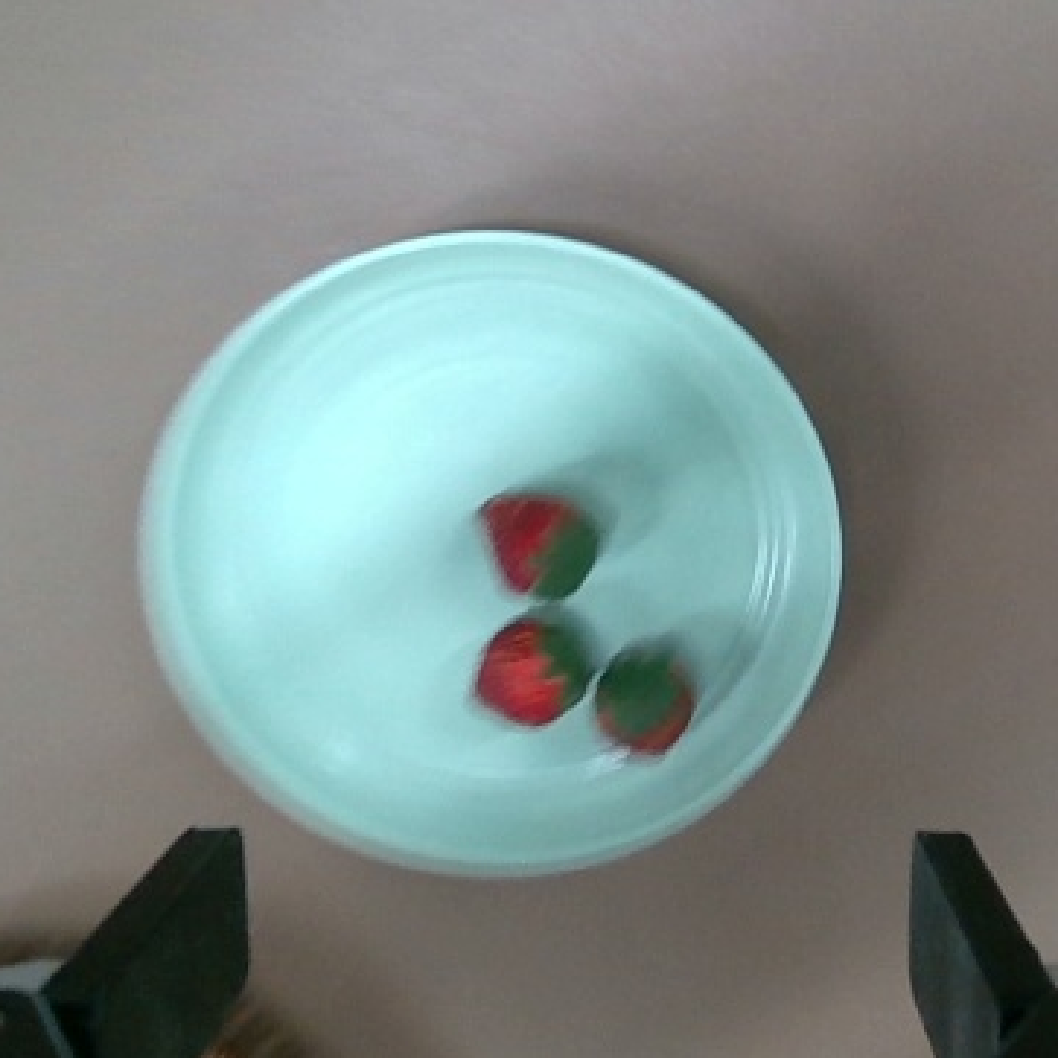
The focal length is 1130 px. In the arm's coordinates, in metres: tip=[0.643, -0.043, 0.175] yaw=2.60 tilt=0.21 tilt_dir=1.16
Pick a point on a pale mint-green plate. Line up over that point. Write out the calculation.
Pale mint-green plate: at (295, 502)
Spot straight below the gripper: (599, 458)
Error right in the image ≈ -0.091 m
Error up in the image ≈ -0.010 m
Image right, in the arm's axes = (cos(yaw), sin(yaw)) = (cos(2.60), sin(2.60)) = (-0.857, 0.516)
Image up, in the arm's axes = (-sin(yaw), cos(yaw)) = (-0.516, -0.857)
Move = error right × image right + error up × image up = -0.091 × (-0.857, 0.516) + (-0.010) × (-0.516, -0.857) = (0.083, -0.038) m
Target = tip + move = (0.643, -0.043) + (0.083, -0.038) = (0.726, -0.081) m
Length of the move = √(0.083² + (-0.038)²) = 0.091 m
Lined up already (within 0.02 m)? 0.091 ≥ 0.02, so no
